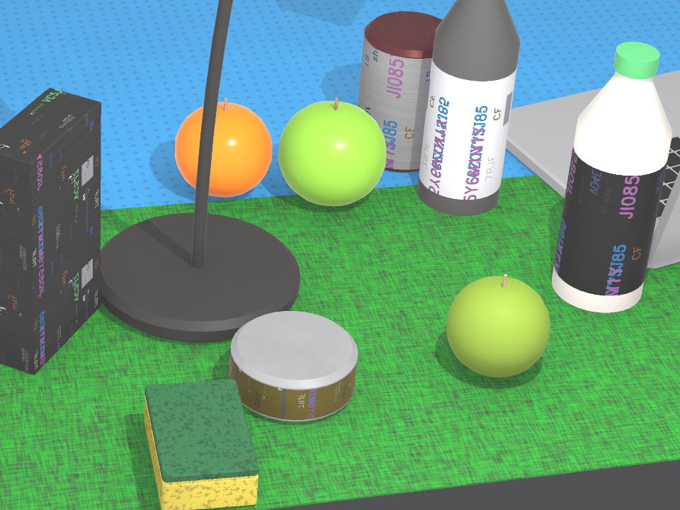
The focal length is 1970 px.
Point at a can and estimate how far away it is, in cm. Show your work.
Pixel: (293, 365)
Opposite edges: (230, 360), (356, 372)
Size in the image = sqrt((356 - 230)^2 + (372 - 360)^2) = 127 px
True size: about 8.4 cm
Distance = focal length * true size / size in the image = 1970 * 8.4 / 127 = 130.3 cm
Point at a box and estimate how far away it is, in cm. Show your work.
Pixel: (49, 226)
Opposite edges: (50, 88), (50, 358)
Size in the image = 358 - 88 = 270 px
True size: about 18.3 cm
Distance = focal length * true size / size in the image = 1970 * 18.3 / 270 = 133.5 cm
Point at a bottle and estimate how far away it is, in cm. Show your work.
Pixel: (613, 188)
Opposite edges: (590, 310), (640, 42)
Size in the image = sqrt((640 - 590)^2 + (310 - 42)^2) = 273 px
True size: about 20.1 cm
Distance = focal length * true size / size in the image = 1970 * 20.1 / 273 = 145.0 cm
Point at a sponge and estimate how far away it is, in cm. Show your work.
Pixel: (200, 445)
Opposite edges: (149, 449), (252, 440)
Size in the image = sqrt((252 - 149)^2 + (449 - 440)^2) = 103 px
True size: about 6.5 cm
Distance = focal length * true size / size in the image = 1970 * 6.5 / 103 = 124.3 cm
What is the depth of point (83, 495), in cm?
122.0
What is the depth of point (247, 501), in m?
1.219
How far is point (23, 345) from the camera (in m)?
1.305
